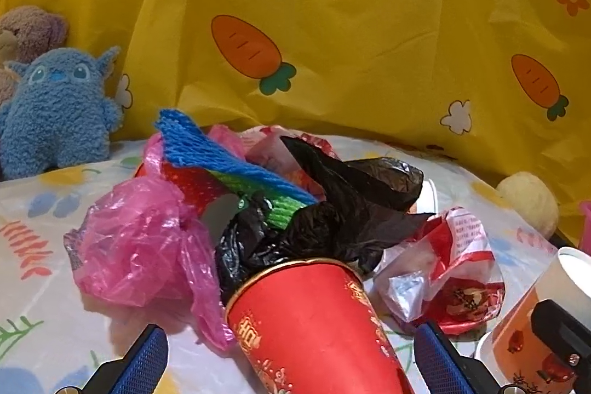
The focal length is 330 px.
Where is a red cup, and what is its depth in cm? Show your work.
Location: (305, 323)
Edge pixels: (262, 383), (381, 323)
Apparent size = √((381 − 262)² + (383 − 323)²) = 133 px
Actual size ≈ 6.0 cm
Distance from the camera = focal length × actual size ÷ apparent size = 330 × 6.0 ÷ 133 = 14.9 cm
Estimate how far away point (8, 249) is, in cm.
22.6
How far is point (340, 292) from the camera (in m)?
0.156
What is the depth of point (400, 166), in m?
0.164
